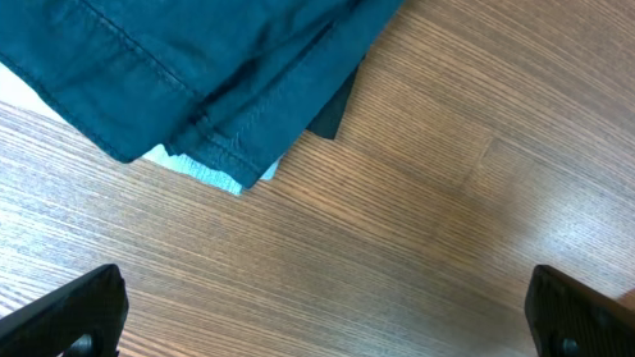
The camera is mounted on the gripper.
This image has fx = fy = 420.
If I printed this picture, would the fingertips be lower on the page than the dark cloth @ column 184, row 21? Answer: yes
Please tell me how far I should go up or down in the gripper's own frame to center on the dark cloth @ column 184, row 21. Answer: 0.043 m up
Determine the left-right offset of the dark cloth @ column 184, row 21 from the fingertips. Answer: 0.056 m to the left
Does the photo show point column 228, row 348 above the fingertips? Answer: no
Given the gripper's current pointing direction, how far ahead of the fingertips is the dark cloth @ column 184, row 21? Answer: 0.094 m
